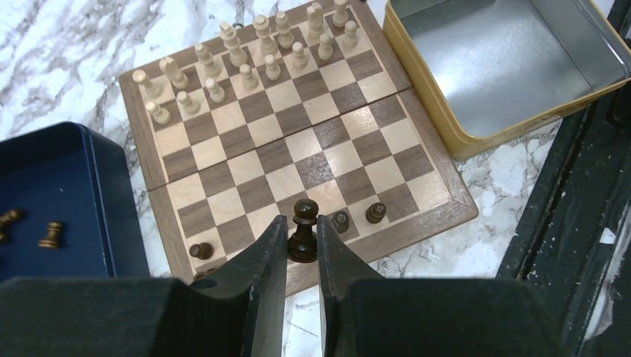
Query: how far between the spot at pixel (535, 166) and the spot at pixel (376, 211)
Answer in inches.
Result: 7.7 in
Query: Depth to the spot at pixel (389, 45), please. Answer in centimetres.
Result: 34.5 cm
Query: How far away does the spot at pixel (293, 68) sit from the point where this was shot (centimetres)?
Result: 34.4 cm
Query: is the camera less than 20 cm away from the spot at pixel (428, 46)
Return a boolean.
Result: false
